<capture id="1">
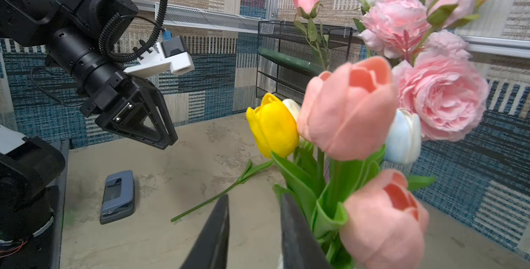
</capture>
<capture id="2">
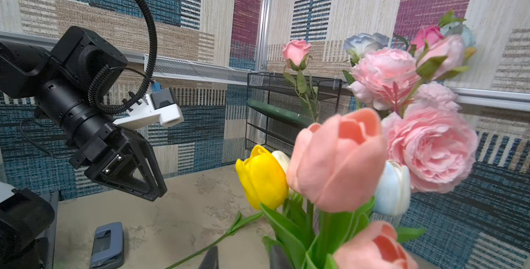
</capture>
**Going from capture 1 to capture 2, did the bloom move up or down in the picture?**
Down.

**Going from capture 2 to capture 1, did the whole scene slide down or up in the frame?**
Up.

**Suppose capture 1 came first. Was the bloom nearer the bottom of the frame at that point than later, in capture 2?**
No.

